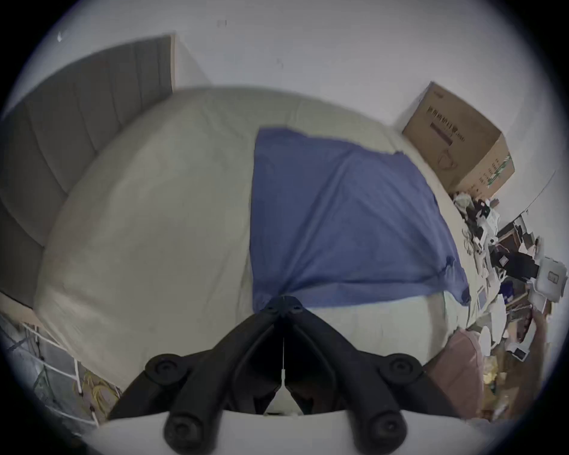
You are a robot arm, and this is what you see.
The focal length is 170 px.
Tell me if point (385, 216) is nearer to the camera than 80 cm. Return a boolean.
true
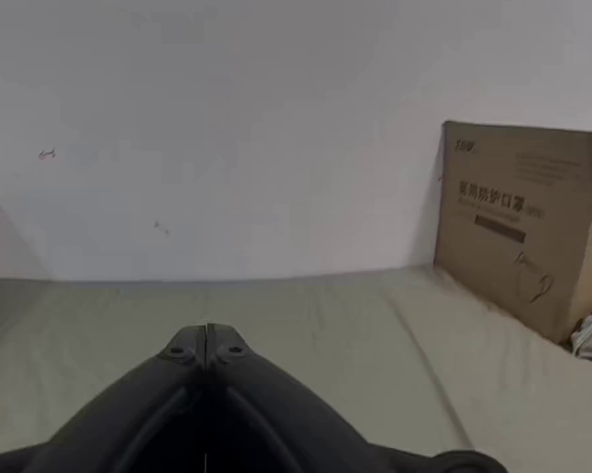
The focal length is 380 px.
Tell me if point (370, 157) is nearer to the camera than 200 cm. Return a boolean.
true
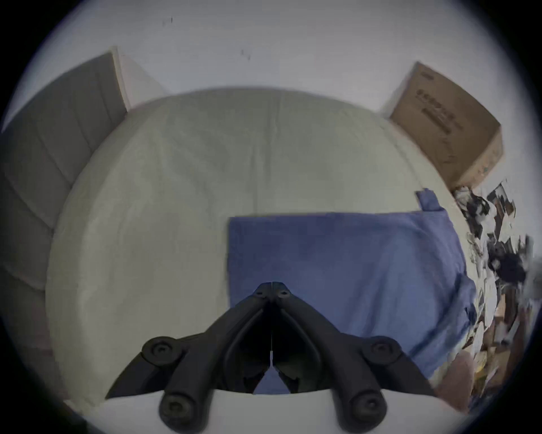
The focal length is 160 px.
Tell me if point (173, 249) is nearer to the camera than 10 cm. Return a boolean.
false
